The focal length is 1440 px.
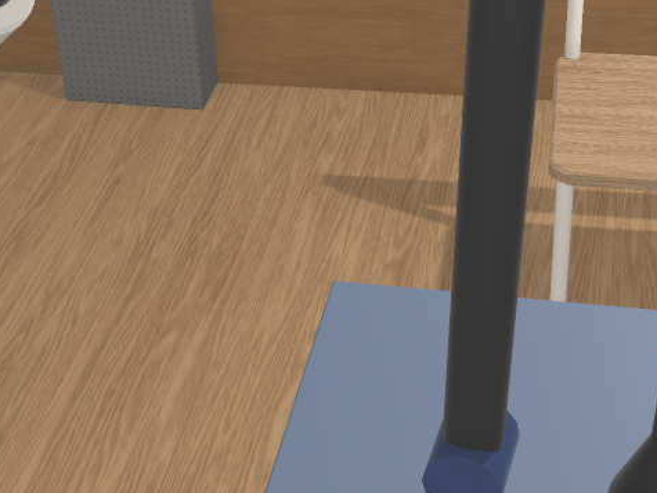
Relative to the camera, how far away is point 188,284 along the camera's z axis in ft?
9.463

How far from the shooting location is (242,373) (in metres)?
2.659

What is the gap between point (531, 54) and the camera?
2.660ft

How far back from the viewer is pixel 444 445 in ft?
3.274

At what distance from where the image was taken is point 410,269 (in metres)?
2.899
